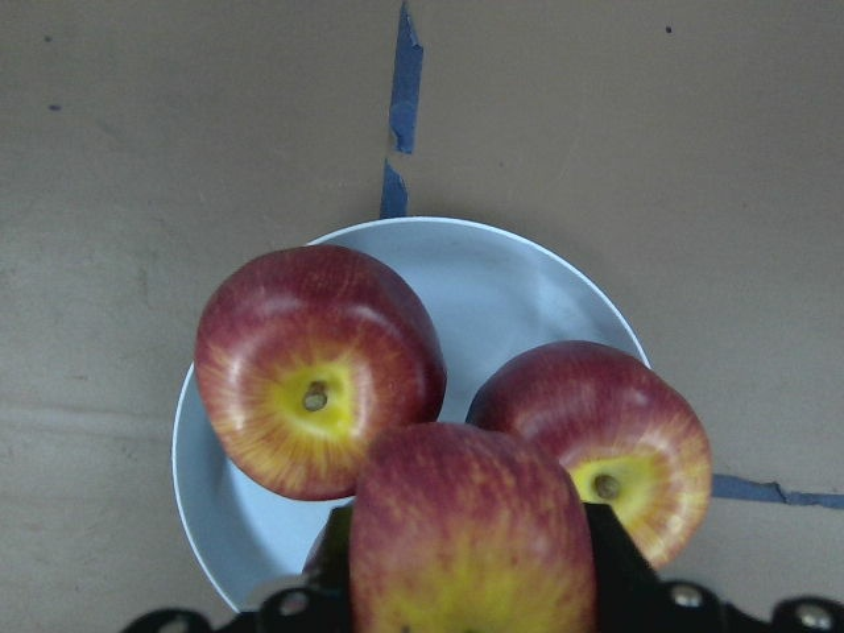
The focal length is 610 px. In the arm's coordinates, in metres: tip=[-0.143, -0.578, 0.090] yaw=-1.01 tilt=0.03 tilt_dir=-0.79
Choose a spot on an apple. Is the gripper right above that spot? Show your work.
Apple: at (318, 355)
Spot straight below the gripper: (450, 443)
Gap right in the image ≈ -0.041 m
Gap up in the image ≈ 0.048 m
Image right, in the arm's axes = (cos(yaw), sin(yaw)) = (cos(-1.01), sin(-1.01)) = (0.532, -0.847)
Image up, in the arm's axes = (-sin(yaw), cos(yaw)) = (0.847, 0.532)
Move = gap right * image right + gap up * image up = -0.041 * (0.532, -0.847) + 0.048 * (0.847, 0.532) = (0.019, 0.060) m
New position = tip + move = (-0.143, -0.578) + (0.019, 0.060) = (-0.124, -0.518) m
Distance to move = sqrt(0.019^2 + 0.060^2) = 0.063 m
Lined up (within 0.02 m)? 0.063 >= 0.02, so no
